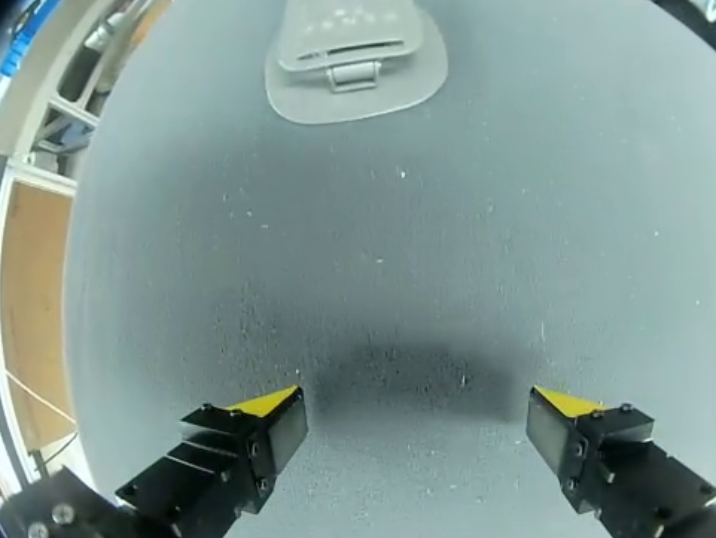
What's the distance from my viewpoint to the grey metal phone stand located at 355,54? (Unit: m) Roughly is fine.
0.10 m
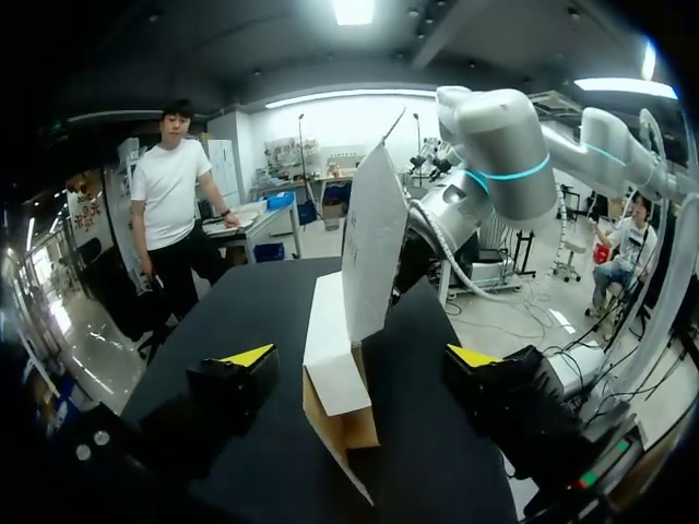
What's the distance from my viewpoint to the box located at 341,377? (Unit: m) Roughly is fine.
0.15 m
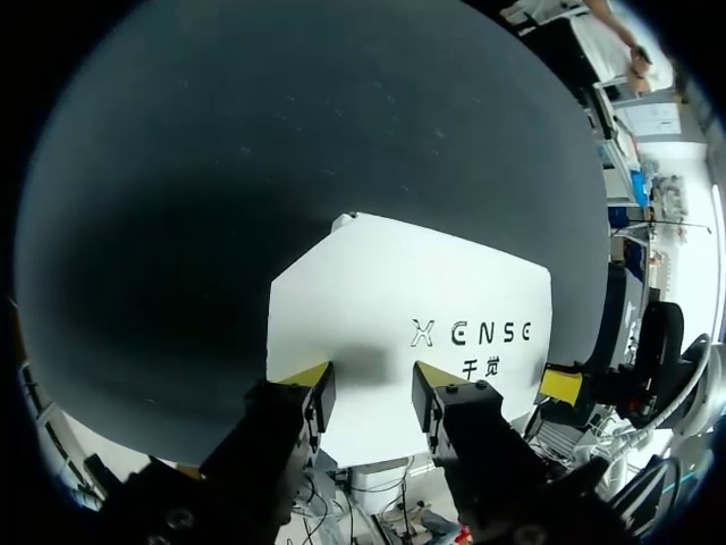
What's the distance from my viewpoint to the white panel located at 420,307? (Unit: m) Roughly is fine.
0.14 m
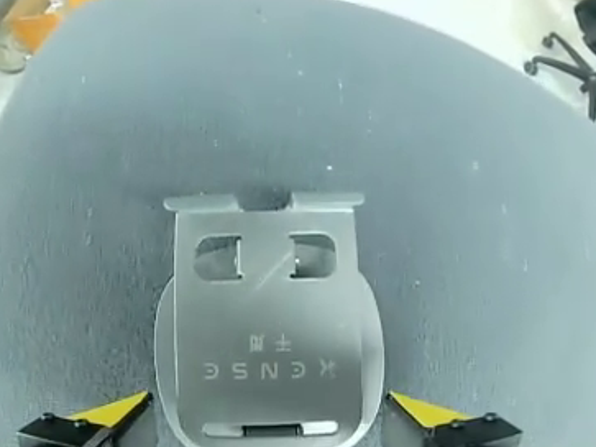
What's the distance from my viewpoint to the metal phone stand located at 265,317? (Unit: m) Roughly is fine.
0.10 m
